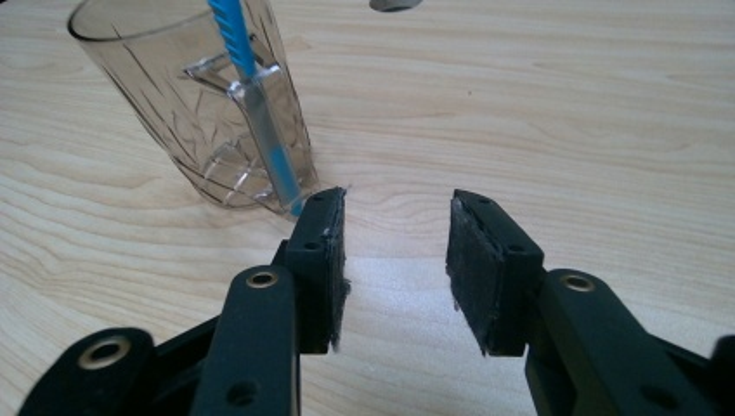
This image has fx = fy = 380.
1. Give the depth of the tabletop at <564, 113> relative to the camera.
around 21.9 cm
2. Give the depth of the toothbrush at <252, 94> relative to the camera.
around 12.9 cm
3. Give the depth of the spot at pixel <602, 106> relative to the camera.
around 21.9 cm
